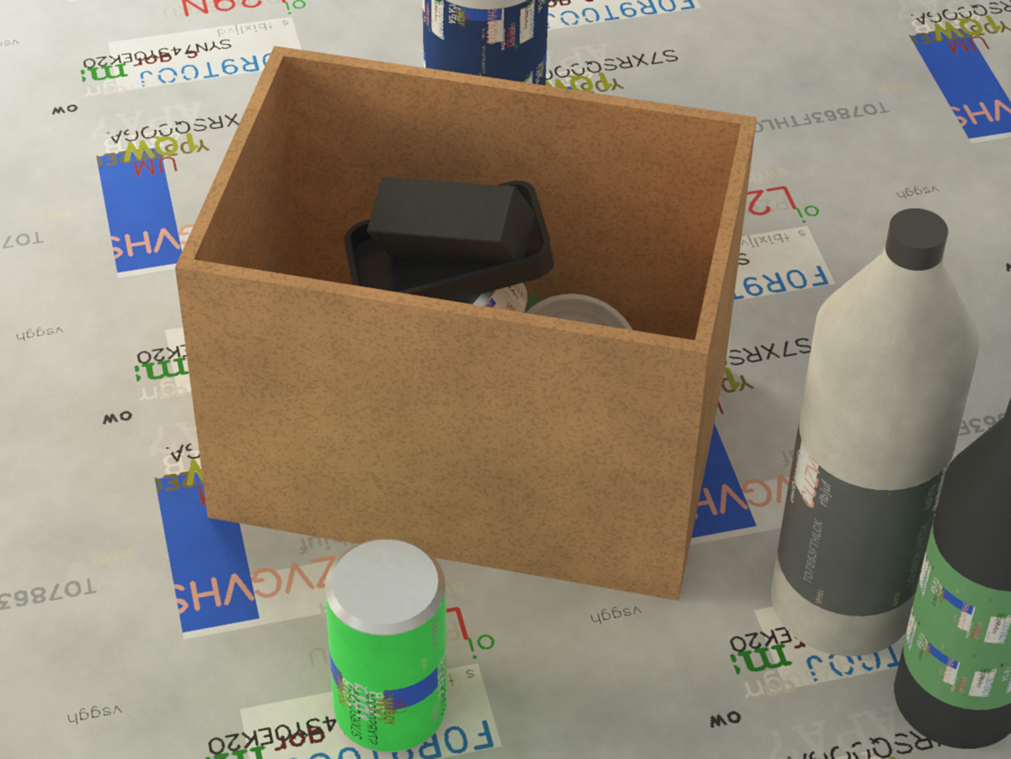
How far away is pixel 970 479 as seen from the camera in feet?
3.833

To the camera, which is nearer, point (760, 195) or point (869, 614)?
point (869, 614)

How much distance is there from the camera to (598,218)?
4.646 feet

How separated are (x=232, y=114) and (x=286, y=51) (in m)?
0.303

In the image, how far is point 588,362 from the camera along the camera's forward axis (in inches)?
48.51

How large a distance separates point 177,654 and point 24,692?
91 millimetres

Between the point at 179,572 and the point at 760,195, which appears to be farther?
the point at 760,195

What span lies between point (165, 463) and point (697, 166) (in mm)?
389

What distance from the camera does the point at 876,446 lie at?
120.4 cm

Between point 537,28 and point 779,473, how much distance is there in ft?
1.171

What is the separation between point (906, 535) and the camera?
1263mm

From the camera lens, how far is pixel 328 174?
1438 millimetres

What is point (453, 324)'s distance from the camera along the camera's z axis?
1233 mm

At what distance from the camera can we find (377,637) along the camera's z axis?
3.955ft

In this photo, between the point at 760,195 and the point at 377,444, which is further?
the point at 760,195

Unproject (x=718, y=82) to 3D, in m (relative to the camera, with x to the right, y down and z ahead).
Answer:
(0.162, -0.226, 1.704)

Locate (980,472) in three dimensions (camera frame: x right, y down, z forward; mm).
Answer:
(247, 48, 1162)
